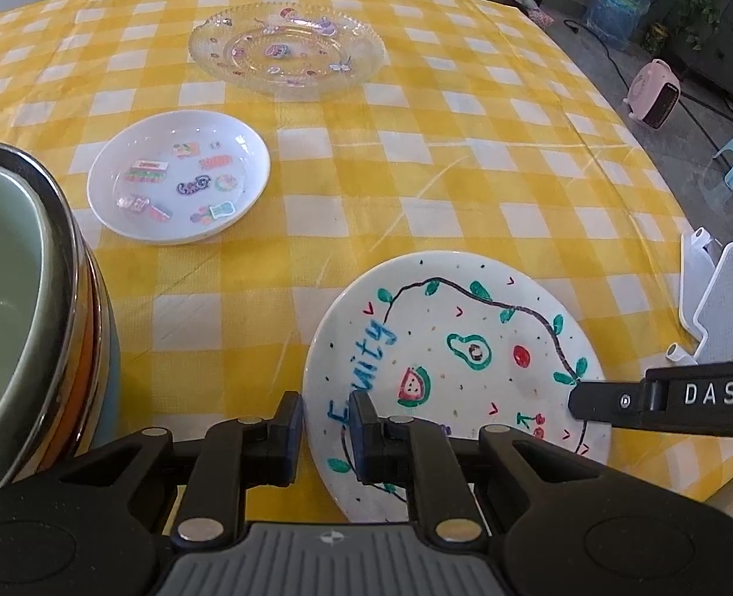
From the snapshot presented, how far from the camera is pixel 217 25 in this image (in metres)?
0.29

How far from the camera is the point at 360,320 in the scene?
0.19 meters

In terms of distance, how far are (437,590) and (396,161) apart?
242mm

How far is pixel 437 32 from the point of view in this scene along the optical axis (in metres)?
0.37

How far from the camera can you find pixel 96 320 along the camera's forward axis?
97 millimetres

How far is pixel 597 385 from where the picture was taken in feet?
0.56

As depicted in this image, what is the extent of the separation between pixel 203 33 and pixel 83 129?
0.12m

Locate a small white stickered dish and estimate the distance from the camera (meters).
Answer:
(178,177), 0.214 meters

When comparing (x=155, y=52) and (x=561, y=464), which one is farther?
(x=155, y=52)

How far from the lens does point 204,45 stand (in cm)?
27.3

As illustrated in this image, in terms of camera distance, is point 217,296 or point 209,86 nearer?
point 217,296

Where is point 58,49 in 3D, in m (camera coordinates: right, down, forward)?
(-0.262, -0.219, 0.266)

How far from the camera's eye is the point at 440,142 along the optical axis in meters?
0.28

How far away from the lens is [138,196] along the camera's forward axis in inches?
7.99

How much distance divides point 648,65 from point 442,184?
1.55 metres

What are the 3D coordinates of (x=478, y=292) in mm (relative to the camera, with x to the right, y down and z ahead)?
(54, -3, 210)

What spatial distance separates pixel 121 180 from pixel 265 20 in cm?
21.0

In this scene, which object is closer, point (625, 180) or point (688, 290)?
point (688, 290)
